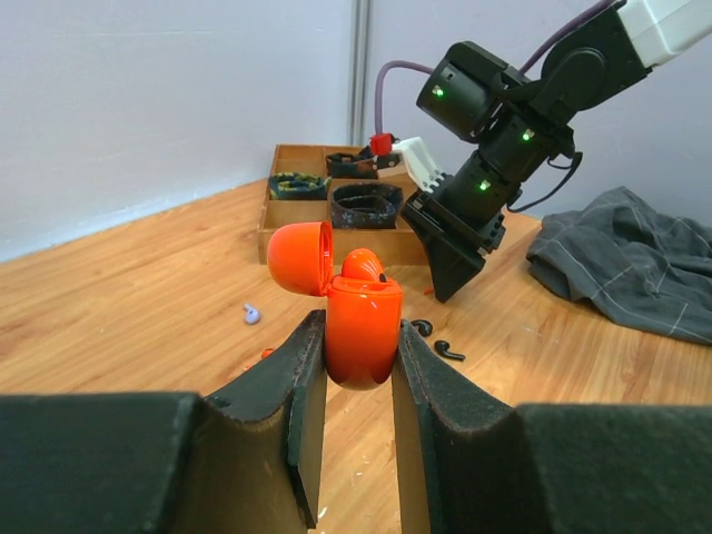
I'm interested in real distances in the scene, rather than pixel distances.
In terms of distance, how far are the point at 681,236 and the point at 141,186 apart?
774mm

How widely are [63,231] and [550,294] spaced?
2.125 ft

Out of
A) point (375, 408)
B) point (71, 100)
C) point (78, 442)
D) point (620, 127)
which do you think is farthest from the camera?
point (620, 127)

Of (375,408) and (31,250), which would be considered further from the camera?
(31,250)

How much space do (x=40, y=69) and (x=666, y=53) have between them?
631 mm

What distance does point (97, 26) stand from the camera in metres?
0.53

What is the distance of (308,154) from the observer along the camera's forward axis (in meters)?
0.81

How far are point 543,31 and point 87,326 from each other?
75.9cm

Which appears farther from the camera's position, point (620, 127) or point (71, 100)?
point (620, 127)

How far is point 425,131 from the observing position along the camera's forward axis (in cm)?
88.9

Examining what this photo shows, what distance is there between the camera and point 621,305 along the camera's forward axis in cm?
49.5

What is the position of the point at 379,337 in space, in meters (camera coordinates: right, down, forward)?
(0.004, 0.017, 0.110)

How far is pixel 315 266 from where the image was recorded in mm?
111

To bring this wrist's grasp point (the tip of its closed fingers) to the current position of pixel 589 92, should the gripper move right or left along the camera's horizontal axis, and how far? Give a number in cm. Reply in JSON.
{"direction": "right", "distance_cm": 17.2}

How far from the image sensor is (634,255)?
512mm

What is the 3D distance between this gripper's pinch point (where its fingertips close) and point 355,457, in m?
0.22

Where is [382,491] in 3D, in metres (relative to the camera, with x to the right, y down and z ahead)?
(0.014, 0.157, 0.308)

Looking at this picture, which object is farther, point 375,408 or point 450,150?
point 450,150

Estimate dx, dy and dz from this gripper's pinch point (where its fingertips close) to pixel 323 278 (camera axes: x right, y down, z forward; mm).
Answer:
(-10, -16, -36)

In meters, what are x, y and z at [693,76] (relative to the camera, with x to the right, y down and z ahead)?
(0.457, -0.269, 0.593)

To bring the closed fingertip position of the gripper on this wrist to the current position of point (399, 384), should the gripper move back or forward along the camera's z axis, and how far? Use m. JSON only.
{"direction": "back", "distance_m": 0.046}

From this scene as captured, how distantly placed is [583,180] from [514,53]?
9.61 inches

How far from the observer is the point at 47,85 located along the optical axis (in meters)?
0.51

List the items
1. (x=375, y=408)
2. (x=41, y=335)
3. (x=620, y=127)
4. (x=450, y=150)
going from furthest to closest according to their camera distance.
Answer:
(x=450, y=150) → (x=620, y=127) → (x=41, y=335) → (x=375, y=408)

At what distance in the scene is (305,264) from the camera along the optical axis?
0.368 feet

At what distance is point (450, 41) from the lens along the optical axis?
786mm

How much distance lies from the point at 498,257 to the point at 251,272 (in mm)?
333
